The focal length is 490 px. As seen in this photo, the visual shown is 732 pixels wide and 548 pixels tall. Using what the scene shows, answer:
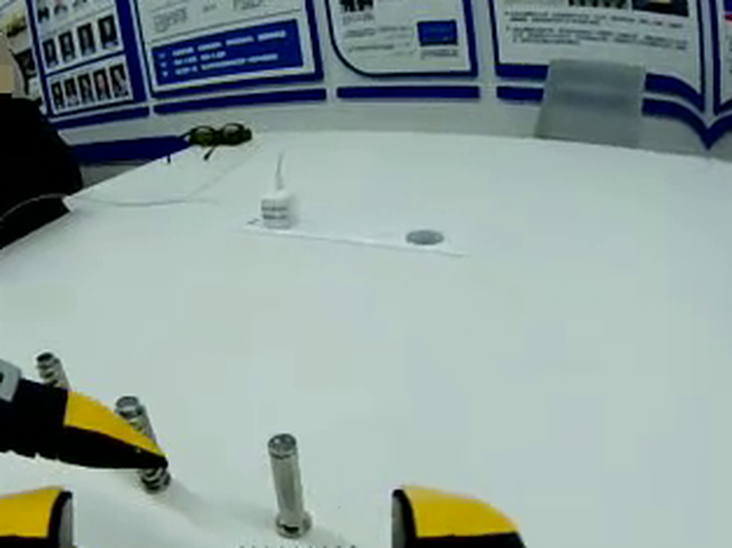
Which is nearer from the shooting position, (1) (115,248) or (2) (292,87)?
(1) (115,248)

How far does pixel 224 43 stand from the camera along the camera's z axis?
7.719 ft

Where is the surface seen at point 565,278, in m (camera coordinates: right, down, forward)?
(0.183, 0.005, 0.421)

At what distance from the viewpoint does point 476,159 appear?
0.817m

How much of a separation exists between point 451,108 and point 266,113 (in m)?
0.992

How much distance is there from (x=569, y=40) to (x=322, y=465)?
2081mm

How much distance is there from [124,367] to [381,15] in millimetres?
2120

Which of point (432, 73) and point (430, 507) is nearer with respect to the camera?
point (430, 507)

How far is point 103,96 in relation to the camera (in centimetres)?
284.8

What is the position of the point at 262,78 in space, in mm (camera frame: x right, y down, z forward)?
(-506, -1031, 2388)

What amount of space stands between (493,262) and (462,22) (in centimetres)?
183.0

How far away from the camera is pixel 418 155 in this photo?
0.873 m

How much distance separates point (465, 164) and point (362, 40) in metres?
1.612

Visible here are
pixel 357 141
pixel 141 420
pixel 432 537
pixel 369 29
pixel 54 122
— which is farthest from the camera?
pixel 54 122

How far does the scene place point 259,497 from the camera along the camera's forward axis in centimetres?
22.4

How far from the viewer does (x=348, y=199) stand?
2.126 feet

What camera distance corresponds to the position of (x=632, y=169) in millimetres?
756

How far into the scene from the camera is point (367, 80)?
2.209 m

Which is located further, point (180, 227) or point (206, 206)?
point (206, 206)

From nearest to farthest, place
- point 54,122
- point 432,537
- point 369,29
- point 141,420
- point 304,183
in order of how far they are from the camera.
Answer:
1. point 432,537
2. point 141,420
3. point 304,183
4. point 369,29
5. point 54,122

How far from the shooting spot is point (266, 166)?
2.808 ft

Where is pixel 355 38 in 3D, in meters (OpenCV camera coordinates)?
(0.000, -1.095, 2.121)

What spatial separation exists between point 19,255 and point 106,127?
9.627 ft
